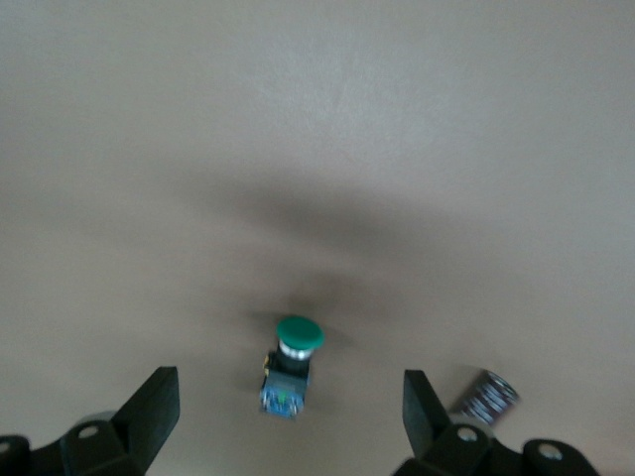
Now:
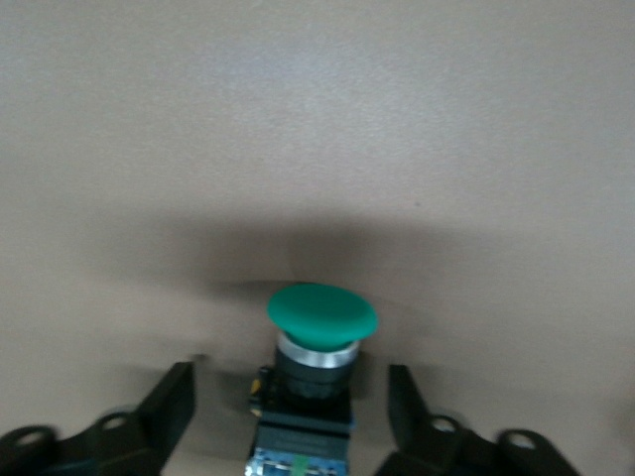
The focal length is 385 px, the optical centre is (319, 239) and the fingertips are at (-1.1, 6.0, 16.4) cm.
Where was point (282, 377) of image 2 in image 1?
[279, 358]
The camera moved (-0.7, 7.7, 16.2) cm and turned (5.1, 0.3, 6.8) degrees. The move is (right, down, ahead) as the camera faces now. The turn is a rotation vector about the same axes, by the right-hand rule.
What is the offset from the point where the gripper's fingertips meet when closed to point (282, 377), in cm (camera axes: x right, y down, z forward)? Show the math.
Same point in image 1: (279, 358)
Lens distortion: small
Without the rotation = (279, 358) rotated by (-5.1, -0.3, -6.8) degrees = (293, 401)
Parallax in y = 401 − 377 = 24 px
Pixels from centre = 401 − 239 = 162 px
Depth = (focal length × move down − pixels from centre × move ahead) / parallax = (385 × 7.7 − 162 × 16.2) / 24 = (2964.5 − 2624.4) / 24 = 340.1 / 24 = 14.2 cm
Right of the camera = (x − centre x) × depth / focal length = (282 − 319) × 14.2 / 385 = -1.4 cm
Down from the camera = (y − centre y) × depth / focal length = (377 − 239) × 14.2 / 385 = 5.1 cm
Offset = (right, down, depth) − fingertips = (-1.4, 5.1, 14.2) − (-1.1, 6.0, 16.4) = (-0.3, -0.9, -2.2) cm
Between the fingers? maybe
